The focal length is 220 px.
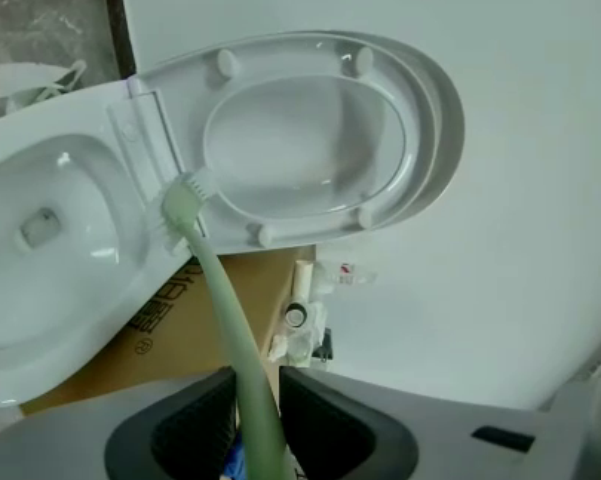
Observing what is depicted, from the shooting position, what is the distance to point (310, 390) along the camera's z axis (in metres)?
0.08

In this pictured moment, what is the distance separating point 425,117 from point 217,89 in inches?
14.24

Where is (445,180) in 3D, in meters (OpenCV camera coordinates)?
(0.288, -0.119, 0.416)

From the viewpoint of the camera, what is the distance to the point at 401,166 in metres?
0.40

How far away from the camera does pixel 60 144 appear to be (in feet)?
0.71

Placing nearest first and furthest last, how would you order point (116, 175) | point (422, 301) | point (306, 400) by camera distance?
point (306, 400)
point (116, 175)
point (422, 301)

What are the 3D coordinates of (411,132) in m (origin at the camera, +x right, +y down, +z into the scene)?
(0.207, -0.196, 0.386)

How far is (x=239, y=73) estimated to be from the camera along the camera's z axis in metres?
0.29

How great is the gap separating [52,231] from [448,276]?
1.09 m

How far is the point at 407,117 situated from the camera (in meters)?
0.36

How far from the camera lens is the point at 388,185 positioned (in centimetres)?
40.7

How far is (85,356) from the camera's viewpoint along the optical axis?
22.7cm

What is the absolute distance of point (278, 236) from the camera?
0.45 m

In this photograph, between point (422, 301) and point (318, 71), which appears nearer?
point (318, 71)

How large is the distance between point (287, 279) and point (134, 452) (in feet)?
1.48

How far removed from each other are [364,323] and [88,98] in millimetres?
967

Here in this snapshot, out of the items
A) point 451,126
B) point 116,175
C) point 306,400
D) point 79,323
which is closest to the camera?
point 306,400

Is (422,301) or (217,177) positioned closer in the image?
(217,177)

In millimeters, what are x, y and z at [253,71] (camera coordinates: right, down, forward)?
(-61, -253, 291)

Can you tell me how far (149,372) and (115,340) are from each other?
11.6 centimetres

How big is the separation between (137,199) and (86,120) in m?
0.17

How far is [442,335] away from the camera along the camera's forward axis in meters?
0.80

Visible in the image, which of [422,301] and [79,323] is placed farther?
[422,301]
